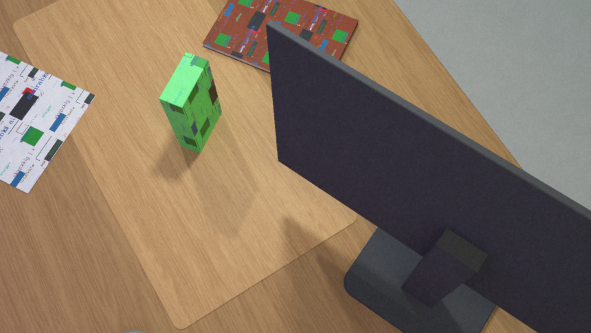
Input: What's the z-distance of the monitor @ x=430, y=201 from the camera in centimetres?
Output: 67.8 cm
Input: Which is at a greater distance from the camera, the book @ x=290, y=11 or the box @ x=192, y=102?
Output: The book
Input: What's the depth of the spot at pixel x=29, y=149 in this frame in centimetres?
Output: 105.1 cm
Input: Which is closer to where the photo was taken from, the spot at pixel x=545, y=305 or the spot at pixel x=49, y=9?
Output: The spot at pixel x=545, y=305
